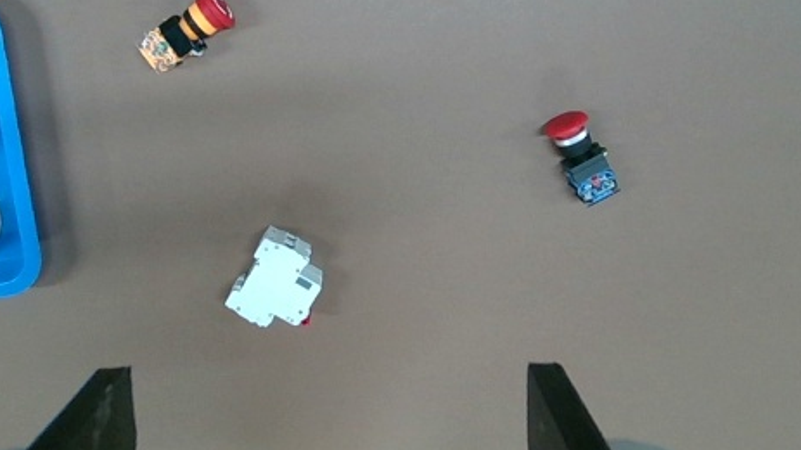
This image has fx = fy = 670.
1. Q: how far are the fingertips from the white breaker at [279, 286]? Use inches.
Approx. 17.1 in
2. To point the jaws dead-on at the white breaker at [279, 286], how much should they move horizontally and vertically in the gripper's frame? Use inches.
Left: 2.7 in / down: 4.8 in
